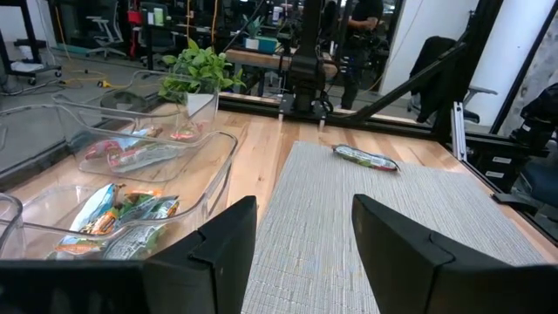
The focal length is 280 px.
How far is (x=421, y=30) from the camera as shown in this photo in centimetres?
371.3

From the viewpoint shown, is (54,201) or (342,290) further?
(54,201)

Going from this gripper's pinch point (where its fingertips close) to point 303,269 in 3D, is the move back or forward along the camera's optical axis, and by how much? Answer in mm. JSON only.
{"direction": "forward", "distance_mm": 188}

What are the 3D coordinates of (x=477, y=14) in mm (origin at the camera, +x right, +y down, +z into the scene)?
(444, -329, 631)

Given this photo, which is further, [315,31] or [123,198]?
[315,31]

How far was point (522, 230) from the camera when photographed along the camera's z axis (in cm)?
42.3

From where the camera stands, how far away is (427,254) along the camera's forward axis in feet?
0.205

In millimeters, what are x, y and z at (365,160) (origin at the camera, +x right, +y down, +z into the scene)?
(165, 2, 551)

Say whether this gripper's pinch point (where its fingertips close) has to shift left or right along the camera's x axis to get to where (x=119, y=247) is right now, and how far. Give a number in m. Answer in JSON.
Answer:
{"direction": "left", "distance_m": 0.146}

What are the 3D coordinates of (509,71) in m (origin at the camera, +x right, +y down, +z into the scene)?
(2.619, -1.017, 3.199)

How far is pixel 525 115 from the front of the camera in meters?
0.760

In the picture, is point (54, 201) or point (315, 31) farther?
point (315, 31)

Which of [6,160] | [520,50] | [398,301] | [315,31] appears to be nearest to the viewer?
[398,301]

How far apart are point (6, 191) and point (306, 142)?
483 millimetres

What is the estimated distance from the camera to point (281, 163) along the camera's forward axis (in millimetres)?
510

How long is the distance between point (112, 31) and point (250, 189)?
4.922 metres

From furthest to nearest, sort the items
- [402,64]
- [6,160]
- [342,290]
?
[402,64], [6,160], [342,290]

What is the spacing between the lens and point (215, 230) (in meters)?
0.075

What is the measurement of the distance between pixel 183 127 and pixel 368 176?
0.384 metres

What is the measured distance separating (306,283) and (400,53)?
4.213 m

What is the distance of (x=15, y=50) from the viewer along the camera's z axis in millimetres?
3678

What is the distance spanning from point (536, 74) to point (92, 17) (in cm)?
564.9

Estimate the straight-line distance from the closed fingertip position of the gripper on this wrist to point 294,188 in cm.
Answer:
33.0

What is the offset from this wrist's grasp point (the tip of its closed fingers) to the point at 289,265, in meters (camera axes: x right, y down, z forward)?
(-0.002, 0.093, 0.190)

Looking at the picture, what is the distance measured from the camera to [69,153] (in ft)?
1.445

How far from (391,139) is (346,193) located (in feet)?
1.117

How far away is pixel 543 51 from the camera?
2871 mm
